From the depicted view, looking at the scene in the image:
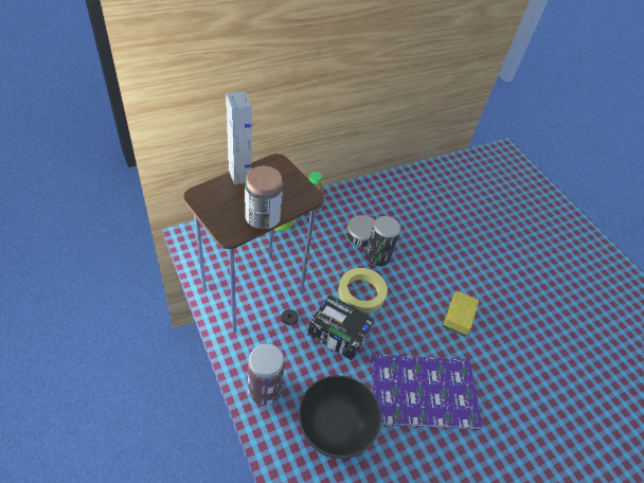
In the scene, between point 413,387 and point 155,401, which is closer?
point 413,387

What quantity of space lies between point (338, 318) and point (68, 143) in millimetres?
1971

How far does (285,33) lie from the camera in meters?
1.22

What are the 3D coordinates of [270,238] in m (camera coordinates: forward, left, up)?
(1.226, 0.121, 0.006)

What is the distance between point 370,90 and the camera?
147.5 cm

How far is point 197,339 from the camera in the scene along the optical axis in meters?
1.93

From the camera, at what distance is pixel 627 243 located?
2491mm

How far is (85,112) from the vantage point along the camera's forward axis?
8.715 ft

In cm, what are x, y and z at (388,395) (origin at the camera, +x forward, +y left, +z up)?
(107.4, -13.6, -31.7)

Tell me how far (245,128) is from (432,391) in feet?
2.15

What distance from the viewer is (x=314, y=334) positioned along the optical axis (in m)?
1.14

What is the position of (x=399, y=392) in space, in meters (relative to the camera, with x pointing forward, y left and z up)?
(1.081, -0.161, -0.313)

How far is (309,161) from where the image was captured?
158.6cm

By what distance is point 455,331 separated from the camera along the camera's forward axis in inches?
47.22

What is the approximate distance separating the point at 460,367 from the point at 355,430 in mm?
276

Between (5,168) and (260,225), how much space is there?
1.99 metres

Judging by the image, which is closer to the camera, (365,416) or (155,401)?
(365,416)

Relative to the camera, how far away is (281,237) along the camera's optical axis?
1.32m

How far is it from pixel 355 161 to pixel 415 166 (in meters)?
0.22

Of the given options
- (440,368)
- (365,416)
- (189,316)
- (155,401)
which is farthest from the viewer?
(189,316)

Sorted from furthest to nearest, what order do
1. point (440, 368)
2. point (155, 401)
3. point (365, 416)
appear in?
point (155, 401), point (440, 368), point (365, 416)

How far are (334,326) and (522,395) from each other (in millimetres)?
433
